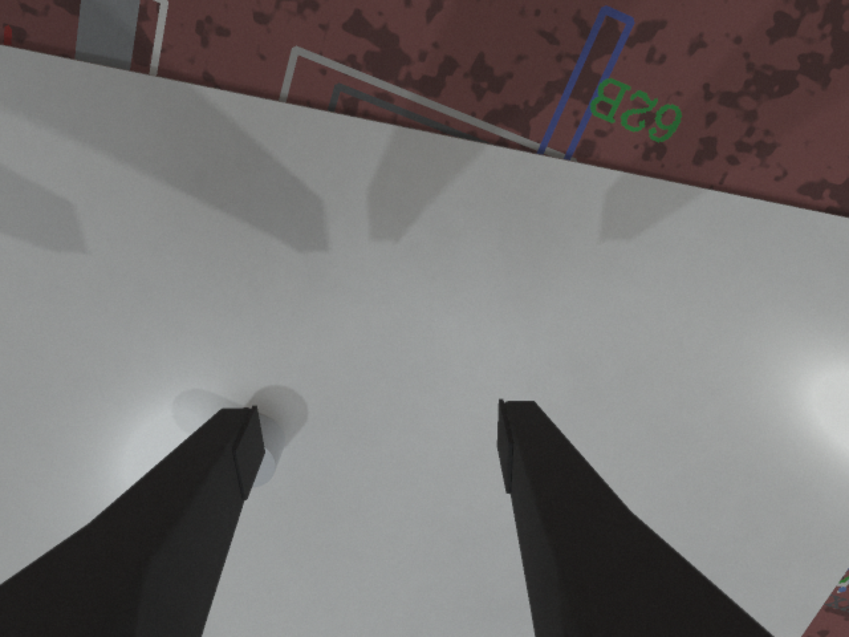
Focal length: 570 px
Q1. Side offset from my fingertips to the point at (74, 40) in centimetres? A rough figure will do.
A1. 7 to the left

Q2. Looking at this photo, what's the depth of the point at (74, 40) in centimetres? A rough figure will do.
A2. 12

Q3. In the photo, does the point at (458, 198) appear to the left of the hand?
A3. no

